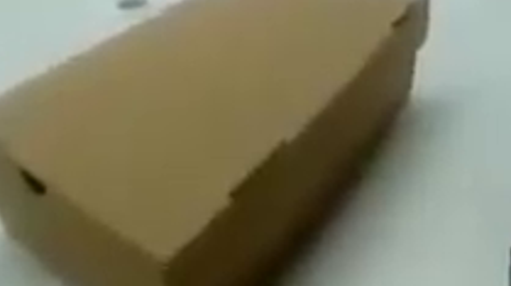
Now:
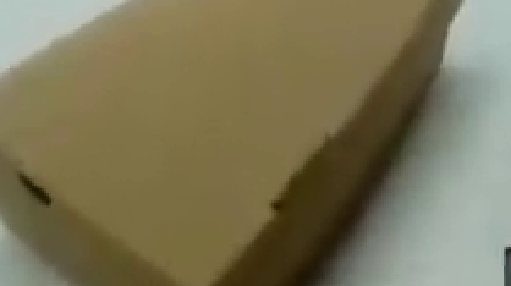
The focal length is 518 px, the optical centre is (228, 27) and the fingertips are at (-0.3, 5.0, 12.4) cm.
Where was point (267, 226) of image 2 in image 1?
[224, 211]
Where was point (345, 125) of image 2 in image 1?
[302, 134]
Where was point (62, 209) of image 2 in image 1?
[54, 196]
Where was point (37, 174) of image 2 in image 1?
[35, 169]
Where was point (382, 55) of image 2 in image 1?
[338, 77]
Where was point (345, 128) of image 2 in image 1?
[302, 136]
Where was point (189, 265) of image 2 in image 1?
[158, 240]
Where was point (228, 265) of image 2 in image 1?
[188, 239]
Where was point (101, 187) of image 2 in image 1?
[93, 175]
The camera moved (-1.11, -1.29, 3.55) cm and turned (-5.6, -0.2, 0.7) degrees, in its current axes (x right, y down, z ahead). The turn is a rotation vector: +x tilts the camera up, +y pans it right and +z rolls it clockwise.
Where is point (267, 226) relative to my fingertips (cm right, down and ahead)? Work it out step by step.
Same point in image 1: (224, 211)
Lens distortion: significant, but it mostly cancels in the depth
With the camera's turn undone = (224, 211) rotated by (5.6, 0.2, -0.7) degrees = (228, 156)
Disparity in y = 156 - 226 = -70 px
Pixels from centre = 156 - 27 = 129 px
Depth = (focal length · move down - pixels from centre · move ahead) / disparity = (518 · (-1.29) - 129 · 3.55) / (-70) = (-668.22 - 457.95) / (-70) = -1126.17 / (-70) = 16.1 cm
Right of the camera ≈ 1.3 cm
Down from the camera ≈ 6.5 cm
Offset = (right, down, depth) - fingertips = (1.3, 6.5, 16.1) - (-0.3, 5.0, 12.4) = (1.6, 1.5, 3.7) cm
Would the fingertips close on that exact spot? no
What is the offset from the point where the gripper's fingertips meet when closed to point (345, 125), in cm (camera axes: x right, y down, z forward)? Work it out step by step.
Same point in image 1: (302, 134)
Lens distortion: small
With the camera's turn undone = (302, 134) rotated by (5.6, 0.2, -0.7) degrees = (304, 81)
Disparity in y = 81 - 125 = -44 px
Pixels from centre = 81 - 27 = 54 px
Depth = (focal length · move down - pixels from centre · move ahead) / disparity = (518 · (-1.29) - 54 · 3.55) / (-44) = (-668.22 - 191.7) / (-44) = -859.92 / (-44) = 19.5 cm
Right of the camera = (x - centre x) · depth / focal length = (345 - 228) · 19.5 / 518 = 4.4 cm
Down from the camera = (y - centre y) · depth / focal length = (125 - 27) · 19.5 / 518 = 3.7 cm
Offset = (right, down, depth) - fingertips = (4.4, 3.7, 19.5) - (-0.3, 5.0, 12.4) = (4.7, -1.3, 7.1) cm
Would the fingertips close on that exact spot? no
